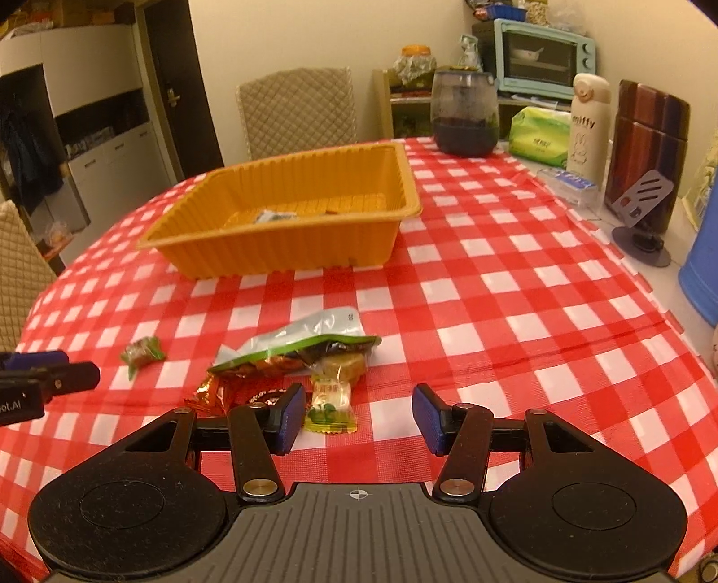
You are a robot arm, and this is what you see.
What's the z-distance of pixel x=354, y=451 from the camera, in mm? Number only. 175
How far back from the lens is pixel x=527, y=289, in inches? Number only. 10.2
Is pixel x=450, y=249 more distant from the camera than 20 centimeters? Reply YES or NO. YES
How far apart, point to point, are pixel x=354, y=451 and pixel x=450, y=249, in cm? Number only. 21.4
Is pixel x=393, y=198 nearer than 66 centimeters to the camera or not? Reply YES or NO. YES
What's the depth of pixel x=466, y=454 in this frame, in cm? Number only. 6.8
